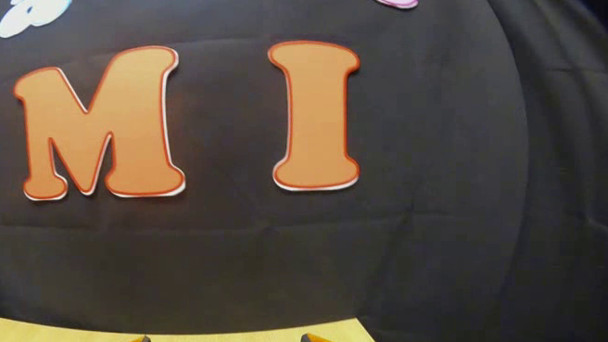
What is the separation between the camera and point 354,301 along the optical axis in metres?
0.646

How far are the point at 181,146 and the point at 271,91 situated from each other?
188mm

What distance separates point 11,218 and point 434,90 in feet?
3.150

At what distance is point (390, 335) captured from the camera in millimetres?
663

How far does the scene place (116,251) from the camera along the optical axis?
465mm

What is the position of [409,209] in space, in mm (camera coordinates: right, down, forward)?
(230, 85, 606)

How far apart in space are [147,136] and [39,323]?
0.664m

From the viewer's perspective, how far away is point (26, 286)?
41.9cm

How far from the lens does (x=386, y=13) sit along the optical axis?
527 millimetres

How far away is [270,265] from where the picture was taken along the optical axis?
1.814 feet

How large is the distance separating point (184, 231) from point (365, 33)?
0.555 metres

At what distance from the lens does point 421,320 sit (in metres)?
0.636

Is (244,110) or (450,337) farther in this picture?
(450,337)

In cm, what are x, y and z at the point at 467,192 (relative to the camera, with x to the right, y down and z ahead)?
(38.6, 3.7, 61.4)

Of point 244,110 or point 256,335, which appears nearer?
point 244,110

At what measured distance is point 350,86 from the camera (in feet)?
1.728

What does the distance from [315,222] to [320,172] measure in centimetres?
10.9

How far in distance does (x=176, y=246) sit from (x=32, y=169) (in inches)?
13.60

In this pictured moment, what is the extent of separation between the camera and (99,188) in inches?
17.13

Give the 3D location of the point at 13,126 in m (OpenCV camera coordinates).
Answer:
(-0.547, -0.134, 0.365)

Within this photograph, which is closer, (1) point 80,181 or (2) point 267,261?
(1) point 80,181
